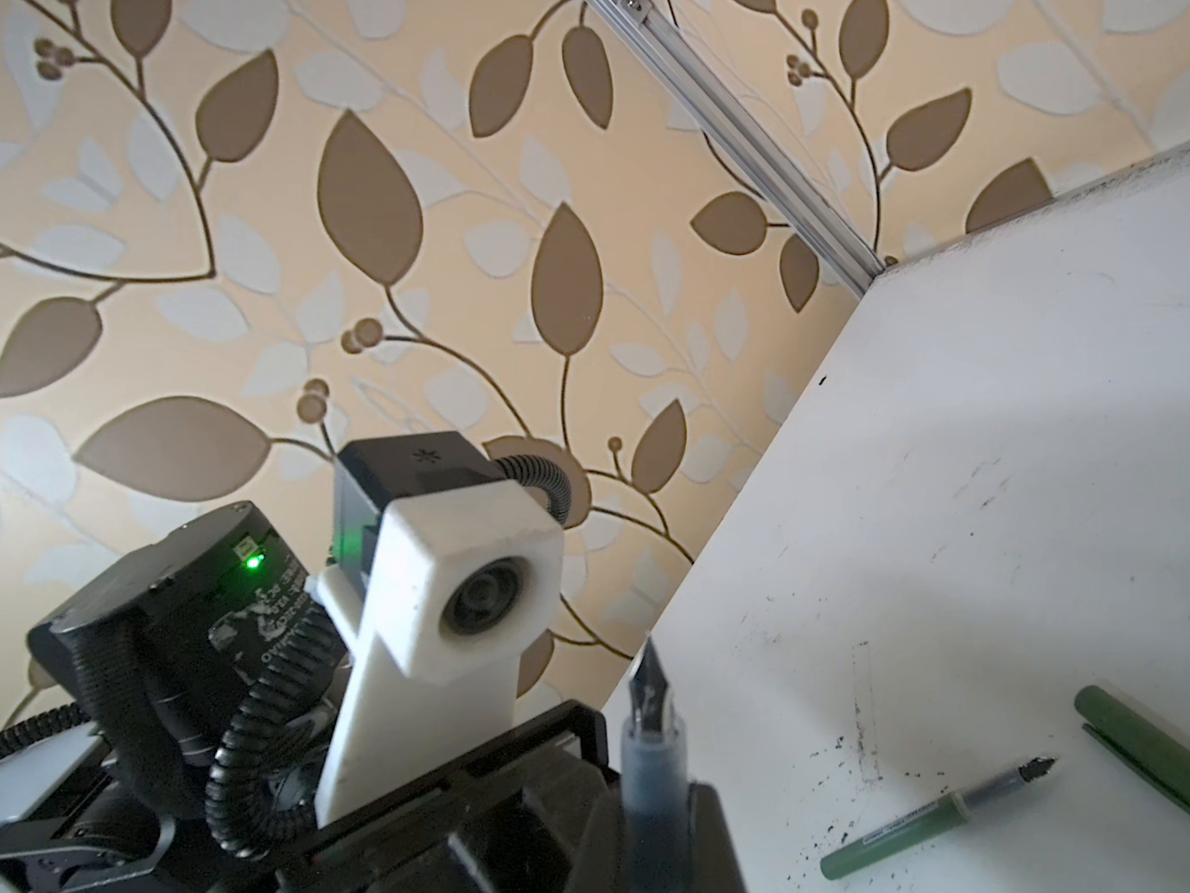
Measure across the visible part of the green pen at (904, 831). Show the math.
Physical size ≈ 11.9 cm
Edge pixels: (820, 869), (1052, 765)
Size in the image = √((1052 - 820)² + (869 - 765)²) = 254 px
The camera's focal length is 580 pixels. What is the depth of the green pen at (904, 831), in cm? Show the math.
Depth = focal length · physical size / size in the image = 580 · 11.9 / 254 = 27.2 cm
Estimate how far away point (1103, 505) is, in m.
0.293
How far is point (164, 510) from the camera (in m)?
0.556
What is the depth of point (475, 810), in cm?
13.8
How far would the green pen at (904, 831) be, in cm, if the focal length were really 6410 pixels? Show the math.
Depth = focal length · physical size / size in the image = 6410 · 11.9 / 254 = 300.3 cm
